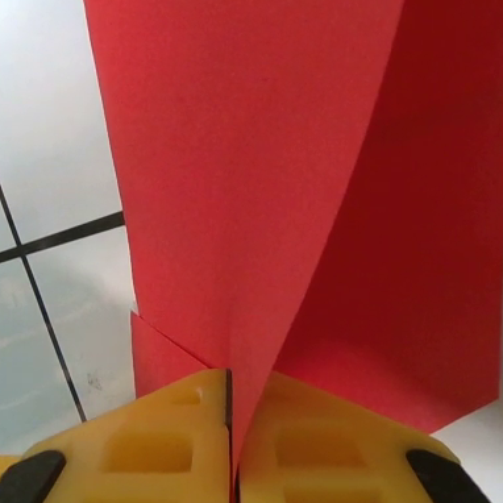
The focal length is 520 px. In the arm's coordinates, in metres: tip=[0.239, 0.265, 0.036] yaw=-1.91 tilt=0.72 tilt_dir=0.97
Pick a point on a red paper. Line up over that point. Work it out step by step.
Red paper: pixel (256, 17)
Spot straight below the gripper: (284, 356)
Offset right in the image ≈ -0.010 m
Offset up in the image ≈ 0.065 m
Image right, in the arm's axes = (cos(yaw), sin(yaw)) = (cos(-1.91), sin(-1.91)) = (-0.333, -0.943)
Image up, in the arm's axes = (-sin(yaw), cos(yaw)) = (0.943, -0.333)
Move = offset right * image right + offset up * image up = -0.010 * (-0.333, -0.943) + 0.065 * (0.943, -0.333) = (0.065, -0.012) m
New position = tip + move = (0.239, 0.265) + (0.065, -0.012) = (0.304, 0.253) m
Length of the move = sqrt(0.065^2 + (-0.012)^2) = 0.066 m
Lined up before the move (within 0.02 m)? 0.066 >= 0.02, so no
